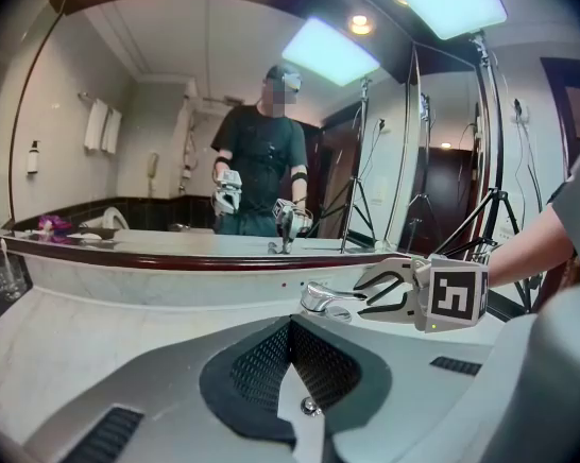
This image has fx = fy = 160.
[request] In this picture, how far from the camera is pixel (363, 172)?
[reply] approx. 106.0 cm
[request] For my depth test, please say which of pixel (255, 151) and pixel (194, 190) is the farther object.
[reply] pixel (194, 190)
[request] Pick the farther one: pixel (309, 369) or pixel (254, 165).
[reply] pixel (254, 165)
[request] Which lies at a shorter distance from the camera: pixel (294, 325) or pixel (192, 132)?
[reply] pixel (294, 325)
